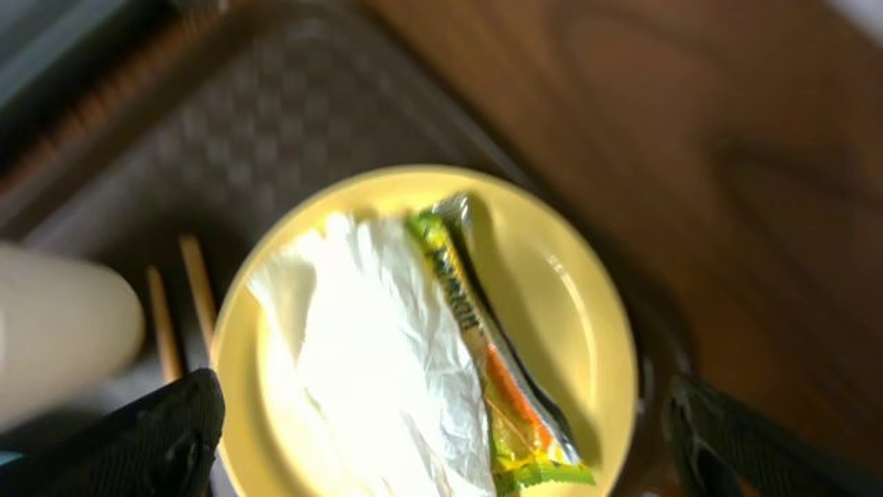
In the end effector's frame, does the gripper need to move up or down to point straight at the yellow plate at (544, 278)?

down

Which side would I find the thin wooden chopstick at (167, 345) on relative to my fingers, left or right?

left

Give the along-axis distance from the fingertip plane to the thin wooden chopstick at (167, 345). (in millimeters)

roughly 104 mm

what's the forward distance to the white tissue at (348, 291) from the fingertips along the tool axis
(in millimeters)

roughly 107 mm

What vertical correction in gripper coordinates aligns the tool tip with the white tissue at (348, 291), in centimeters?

down: 3.4 cm

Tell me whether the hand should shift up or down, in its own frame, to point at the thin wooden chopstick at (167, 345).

down

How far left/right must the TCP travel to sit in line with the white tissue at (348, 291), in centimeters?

left: 4.2 cm

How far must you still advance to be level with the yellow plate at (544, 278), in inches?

roughly 4.6 in

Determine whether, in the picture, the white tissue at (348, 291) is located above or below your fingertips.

above

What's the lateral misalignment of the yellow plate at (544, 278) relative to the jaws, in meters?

right: 0.050 m

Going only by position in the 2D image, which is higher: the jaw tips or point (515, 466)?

the jaw tips

